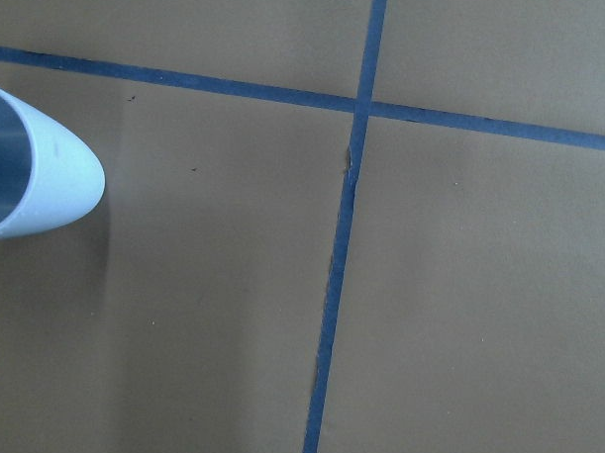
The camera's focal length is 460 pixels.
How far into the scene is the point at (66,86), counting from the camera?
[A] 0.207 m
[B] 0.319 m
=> B
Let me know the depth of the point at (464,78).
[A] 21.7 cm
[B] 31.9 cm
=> B
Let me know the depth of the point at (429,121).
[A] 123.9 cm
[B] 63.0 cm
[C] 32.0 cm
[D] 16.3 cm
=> C
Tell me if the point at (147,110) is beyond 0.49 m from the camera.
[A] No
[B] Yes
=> A
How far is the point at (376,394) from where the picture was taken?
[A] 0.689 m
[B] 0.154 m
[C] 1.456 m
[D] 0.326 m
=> D
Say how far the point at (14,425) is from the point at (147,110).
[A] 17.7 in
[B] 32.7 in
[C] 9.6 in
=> C
